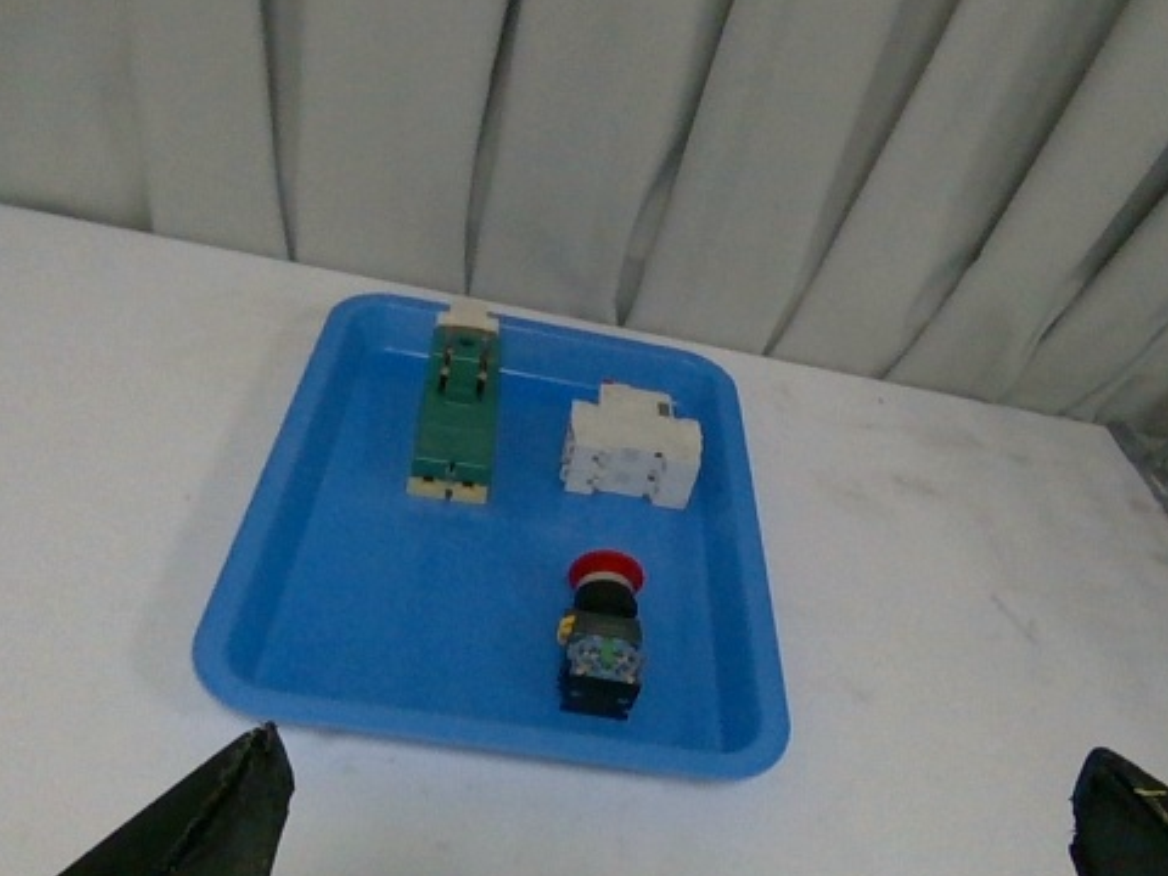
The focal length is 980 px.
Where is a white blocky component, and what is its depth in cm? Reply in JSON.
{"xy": [633, 444], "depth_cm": 54.7}
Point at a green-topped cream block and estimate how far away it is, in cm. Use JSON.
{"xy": [453, 397], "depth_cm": 55.1}
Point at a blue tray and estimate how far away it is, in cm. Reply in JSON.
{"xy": [310, 633], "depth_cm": 45.2}
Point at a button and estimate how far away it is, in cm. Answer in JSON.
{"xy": [602, 638], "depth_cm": 44.8}
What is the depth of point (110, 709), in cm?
40.4
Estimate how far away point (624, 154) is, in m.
0.590
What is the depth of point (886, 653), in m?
0.525
